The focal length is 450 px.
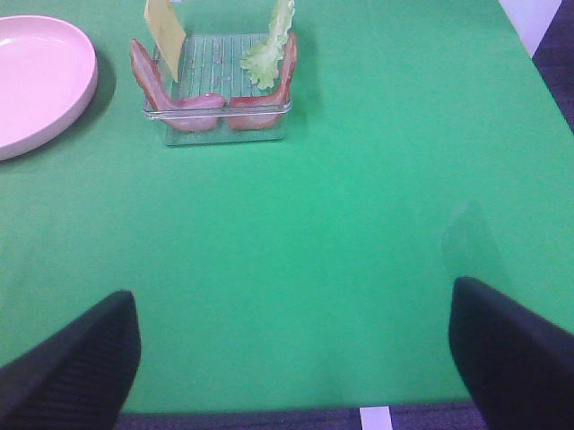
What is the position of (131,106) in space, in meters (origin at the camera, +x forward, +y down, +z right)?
(0.465, -0.096, -0.160)

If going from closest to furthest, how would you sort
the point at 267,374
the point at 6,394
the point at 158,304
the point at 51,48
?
1. the point at 6,394
2. the point at 267,374
3. the point at 158,304
4. the point at 51,48

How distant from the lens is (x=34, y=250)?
371 mm

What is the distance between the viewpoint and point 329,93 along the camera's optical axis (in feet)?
1.549

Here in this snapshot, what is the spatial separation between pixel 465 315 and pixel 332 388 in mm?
221

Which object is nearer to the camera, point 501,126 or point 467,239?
point 467,239

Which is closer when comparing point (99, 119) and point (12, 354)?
point (12, 354)

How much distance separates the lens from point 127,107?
1.523ft

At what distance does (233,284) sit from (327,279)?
7.4cm

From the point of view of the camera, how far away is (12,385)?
7.5 cm

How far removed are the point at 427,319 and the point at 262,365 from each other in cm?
12.5

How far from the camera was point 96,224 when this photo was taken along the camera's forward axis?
0.384m

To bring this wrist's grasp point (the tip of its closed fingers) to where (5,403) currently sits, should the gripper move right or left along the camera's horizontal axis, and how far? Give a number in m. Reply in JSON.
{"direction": "left", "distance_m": 0.044}

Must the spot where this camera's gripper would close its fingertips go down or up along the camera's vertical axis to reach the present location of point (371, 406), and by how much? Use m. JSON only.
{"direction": "down", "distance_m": 0.108}

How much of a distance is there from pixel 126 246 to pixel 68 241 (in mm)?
50

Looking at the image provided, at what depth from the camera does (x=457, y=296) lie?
0.376ft

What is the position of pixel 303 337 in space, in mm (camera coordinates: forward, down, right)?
(327, 101, 12)

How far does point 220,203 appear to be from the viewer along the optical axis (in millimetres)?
395

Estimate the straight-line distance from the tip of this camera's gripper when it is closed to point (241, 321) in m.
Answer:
0.225

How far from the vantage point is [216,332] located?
330mm

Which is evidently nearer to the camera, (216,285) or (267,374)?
(267,374)

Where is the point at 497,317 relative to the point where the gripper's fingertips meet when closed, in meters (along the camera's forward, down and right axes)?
(-0.024, -0.006, 0.045)

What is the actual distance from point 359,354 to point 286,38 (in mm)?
307

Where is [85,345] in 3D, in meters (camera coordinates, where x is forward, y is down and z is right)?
(0.092, 0.030, -0.041)

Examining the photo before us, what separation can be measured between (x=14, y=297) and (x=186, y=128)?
0.199 meters

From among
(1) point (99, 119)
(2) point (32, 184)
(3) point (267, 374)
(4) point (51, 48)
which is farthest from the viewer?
(4) point (51, 48)

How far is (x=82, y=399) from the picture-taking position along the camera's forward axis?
90 mm
